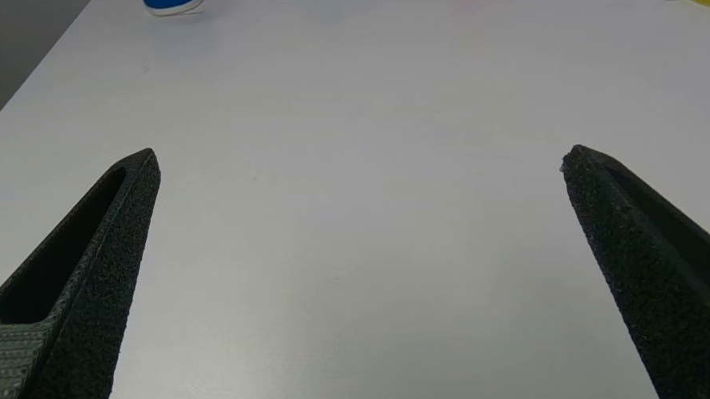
- Does the camera see the spot at pixel [486, 147] from a shorter distance than the spot at pixel [248, 300]?
- No
- Does the camera see the spot at pixel [293, 136] from a shorter distance than the spot at pixel [535, 353]?
- No
- Does the camera see the spot at pixel [167, 36] from a shorter distance than the spot at pixel [246, 179]?
- No
- Say the depth of the spot at pixel [224, 364]. (Unit: metres) Use a full sentence.
- From where the picture was taken, the spot at pixel [224, 364] is about 0.228 metres away.
